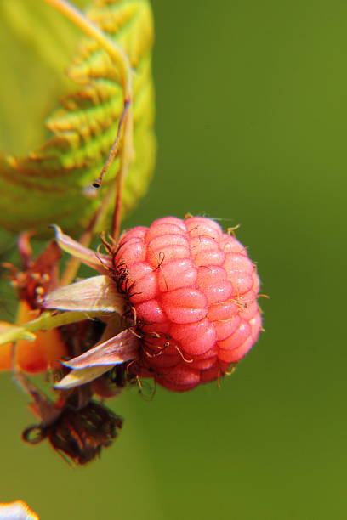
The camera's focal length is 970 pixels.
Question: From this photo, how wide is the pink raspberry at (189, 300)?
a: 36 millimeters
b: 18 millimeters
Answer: b

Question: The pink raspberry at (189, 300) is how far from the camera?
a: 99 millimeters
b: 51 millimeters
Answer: a

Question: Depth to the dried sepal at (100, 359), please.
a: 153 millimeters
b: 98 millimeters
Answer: b

